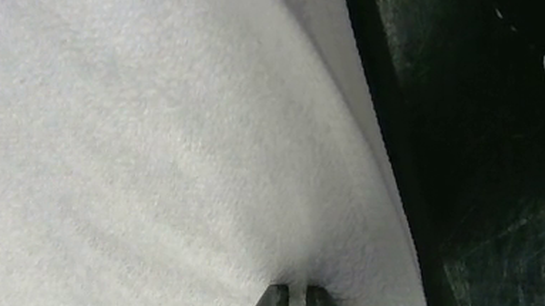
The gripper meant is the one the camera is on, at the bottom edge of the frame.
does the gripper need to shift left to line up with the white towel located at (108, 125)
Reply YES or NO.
YES
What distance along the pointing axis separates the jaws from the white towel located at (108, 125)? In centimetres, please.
2.5cm
